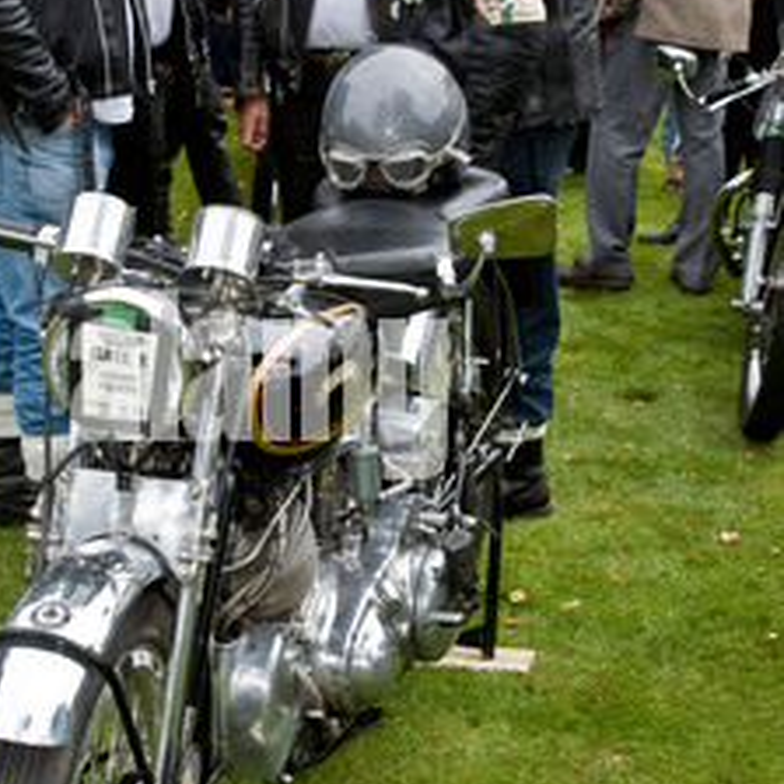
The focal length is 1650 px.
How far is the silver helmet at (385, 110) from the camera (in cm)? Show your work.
Edge pixels: (394, 44), (395, 193)
Physical span ≈ 29.9 cm
Span in pixels = √((395 - 394)² + (193 - 44)²) = 149 px
Distance from the camera = focal length · physical span / span in pixels = 1650 · 29.9 / 149 = 331.1 cm
